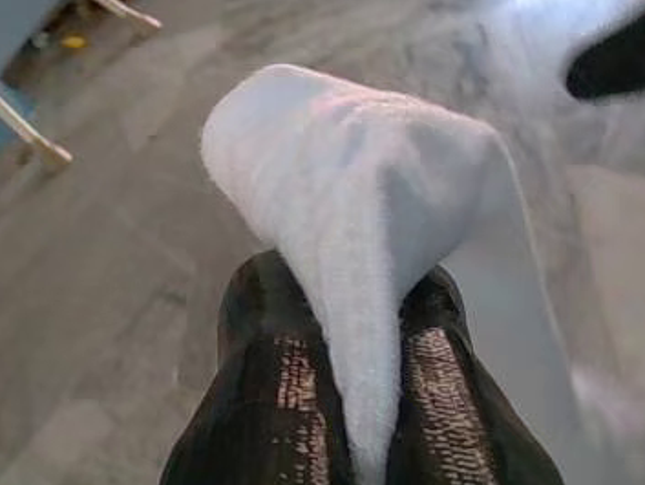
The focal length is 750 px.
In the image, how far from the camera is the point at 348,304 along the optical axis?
0.227ft

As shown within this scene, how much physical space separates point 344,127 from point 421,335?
0.029 m

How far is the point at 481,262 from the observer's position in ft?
0.321

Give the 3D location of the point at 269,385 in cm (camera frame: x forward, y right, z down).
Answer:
(6.3, -0.5, 1.2)

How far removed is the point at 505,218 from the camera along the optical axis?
0.097m

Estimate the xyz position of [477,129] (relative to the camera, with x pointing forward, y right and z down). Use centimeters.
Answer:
(9.5, 2.0, -1.5)

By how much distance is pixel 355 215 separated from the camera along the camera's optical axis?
7.5cm

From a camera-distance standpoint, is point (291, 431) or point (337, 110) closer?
point (291, 431)

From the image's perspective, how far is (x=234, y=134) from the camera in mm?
103

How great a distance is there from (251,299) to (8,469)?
1.150m

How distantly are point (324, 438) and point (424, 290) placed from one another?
0.025 metres

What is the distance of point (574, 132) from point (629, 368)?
43.5 centimetres

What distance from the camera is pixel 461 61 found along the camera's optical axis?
4.581 feet

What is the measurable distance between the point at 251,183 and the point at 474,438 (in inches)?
1.91

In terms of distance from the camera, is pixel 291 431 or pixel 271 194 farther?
pixel 271 194

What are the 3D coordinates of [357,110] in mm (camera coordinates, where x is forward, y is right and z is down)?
(90, 4, -16)

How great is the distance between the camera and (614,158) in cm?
112.0

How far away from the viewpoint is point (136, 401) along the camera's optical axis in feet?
3.559

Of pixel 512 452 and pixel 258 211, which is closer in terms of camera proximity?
pixel 512 452

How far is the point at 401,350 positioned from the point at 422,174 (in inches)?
0.94

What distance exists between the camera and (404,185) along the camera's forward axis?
80mm
